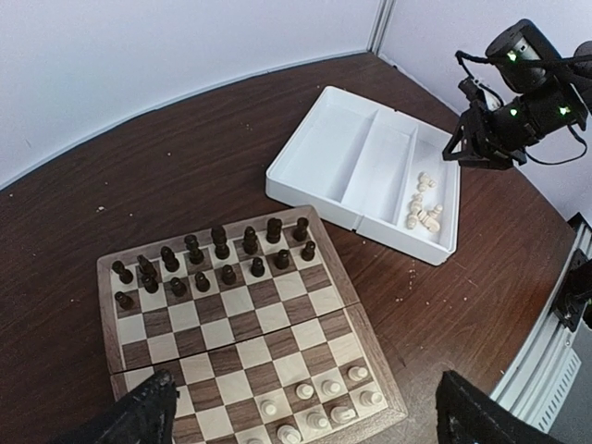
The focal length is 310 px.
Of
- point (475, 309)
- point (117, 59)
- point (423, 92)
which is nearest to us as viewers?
point (475, 309)

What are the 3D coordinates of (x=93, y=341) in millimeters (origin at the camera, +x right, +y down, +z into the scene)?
(-248, 131, 294)

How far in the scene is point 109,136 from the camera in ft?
1.530

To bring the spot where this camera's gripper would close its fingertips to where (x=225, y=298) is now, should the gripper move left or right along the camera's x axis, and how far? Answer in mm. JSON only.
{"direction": "left", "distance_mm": 87}

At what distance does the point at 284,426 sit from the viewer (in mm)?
262

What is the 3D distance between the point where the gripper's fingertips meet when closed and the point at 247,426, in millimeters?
222

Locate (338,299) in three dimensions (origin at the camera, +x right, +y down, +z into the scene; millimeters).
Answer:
(37, 77, 344)

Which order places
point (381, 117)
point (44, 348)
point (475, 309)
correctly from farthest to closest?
point (381, 117)
point (475, 309)
point (44, 348)

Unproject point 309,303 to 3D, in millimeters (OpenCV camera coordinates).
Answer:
(5, 80, 336)

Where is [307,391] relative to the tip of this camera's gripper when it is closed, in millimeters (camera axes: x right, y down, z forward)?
(2, 105, 186)

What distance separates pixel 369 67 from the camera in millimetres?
704

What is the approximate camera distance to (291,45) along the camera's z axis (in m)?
0.629

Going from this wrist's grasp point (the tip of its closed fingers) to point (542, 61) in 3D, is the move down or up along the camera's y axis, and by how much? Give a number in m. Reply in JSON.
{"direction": "up", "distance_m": 0.227}

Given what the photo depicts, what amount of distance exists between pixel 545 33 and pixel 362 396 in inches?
29.04

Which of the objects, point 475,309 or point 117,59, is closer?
point 475,309

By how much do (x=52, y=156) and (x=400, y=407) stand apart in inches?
26.04

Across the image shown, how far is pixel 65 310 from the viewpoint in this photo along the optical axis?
0.305 m

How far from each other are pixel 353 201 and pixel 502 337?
0.300m

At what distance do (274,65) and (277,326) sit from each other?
0.580 meters

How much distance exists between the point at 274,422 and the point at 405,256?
273mm

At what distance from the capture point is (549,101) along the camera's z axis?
0.810 ft

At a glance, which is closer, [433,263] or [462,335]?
[462,335]

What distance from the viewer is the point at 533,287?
0.419 m

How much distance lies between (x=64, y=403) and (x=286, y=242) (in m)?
0.339

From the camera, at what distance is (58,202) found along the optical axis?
0.383 m

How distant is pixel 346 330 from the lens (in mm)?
325

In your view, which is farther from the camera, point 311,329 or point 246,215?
point 246,215
